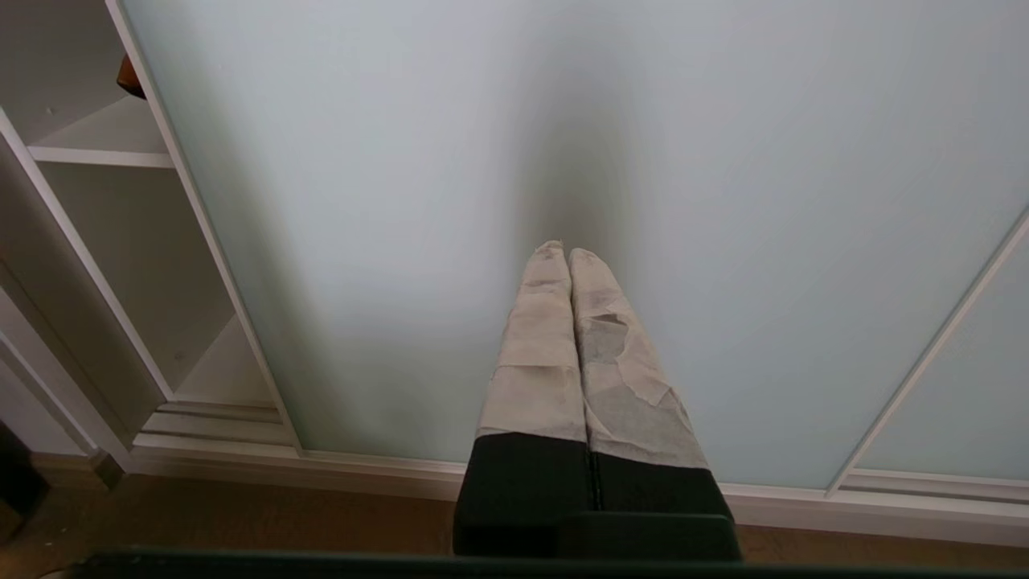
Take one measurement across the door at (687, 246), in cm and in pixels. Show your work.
True span ~ 79.9 cm
Opposite edges: (223, 246), (996, 246)
Span in the image = 996 - 223 = 773 px
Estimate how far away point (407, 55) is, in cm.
42.8
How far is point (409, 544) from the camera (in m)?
0.754
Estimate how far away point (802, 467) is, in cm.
76.1
